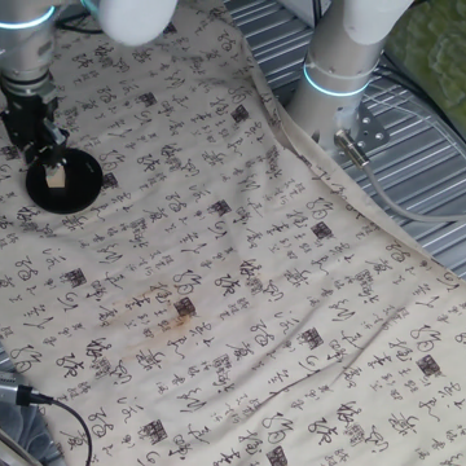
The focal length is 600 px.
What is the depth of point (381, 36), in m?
0.969
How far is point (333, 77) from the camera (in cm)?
104.6
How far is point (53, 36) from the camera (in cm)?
81.9
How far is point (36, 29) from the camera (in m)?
0.777
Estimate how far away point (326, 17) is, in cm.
98.4
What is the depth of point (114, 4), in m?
0.682
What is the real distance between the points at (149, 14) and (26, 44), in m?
0.183
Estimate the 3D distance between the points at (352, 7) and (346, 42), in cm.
8.2
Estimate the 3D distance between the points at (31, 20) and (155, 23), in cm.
16.5
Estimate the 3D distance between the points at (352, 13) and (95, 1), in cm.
42.1
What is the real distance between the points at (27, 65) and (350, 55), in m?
0.527
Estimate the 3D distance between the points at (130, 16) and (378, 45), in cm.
48.9
